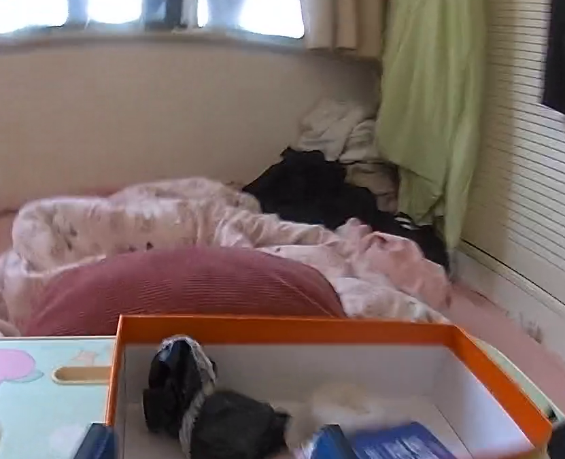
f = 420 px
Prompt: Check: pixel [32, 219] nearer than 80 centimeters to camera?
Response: yes

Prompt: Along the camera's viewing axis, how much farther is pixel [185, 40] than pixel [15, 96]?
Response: 17 centimeters

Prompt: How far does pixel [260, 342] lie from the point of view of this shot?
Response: 25 centimeters

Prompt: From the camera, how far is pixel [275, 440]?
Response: 20 centimeters

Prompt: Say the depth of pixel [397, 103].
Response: 119 centimeters

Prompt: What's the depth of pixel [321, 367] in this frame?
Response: 26 centimeters

